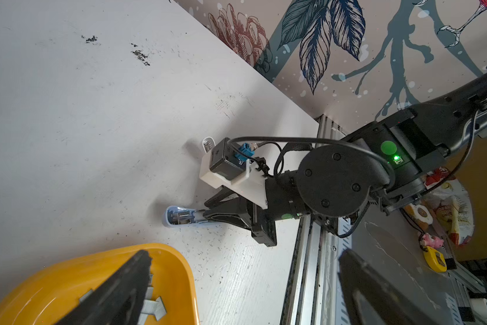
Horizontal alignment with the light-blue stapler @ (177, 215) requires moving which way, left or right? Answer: Going by the photo, left.
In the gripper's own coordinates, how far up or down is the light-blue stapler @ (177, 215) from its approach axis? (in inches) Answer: Move the gripper 5.4in down.
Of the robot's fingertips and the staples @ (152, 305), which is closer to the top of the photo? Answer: The robot's fingertips are nearer the top of the photo than the staples @ (152, 305).
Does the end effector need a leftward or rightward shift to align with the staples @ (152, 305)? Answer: Left for the staples @ (152, 305).
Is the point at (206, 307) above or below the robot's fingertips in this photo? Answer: The point at (206, 307) appears below the robot's fingertips in the photo.
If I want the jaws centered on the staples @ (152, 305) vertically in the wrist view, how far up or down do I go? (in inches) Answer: Roughly 7.1in down.
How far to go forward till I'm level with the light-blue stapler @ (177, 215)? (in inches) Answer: Estimated 6.5in.
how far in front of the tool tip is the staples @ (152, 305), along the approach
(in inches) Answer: I'd say 2.8in.
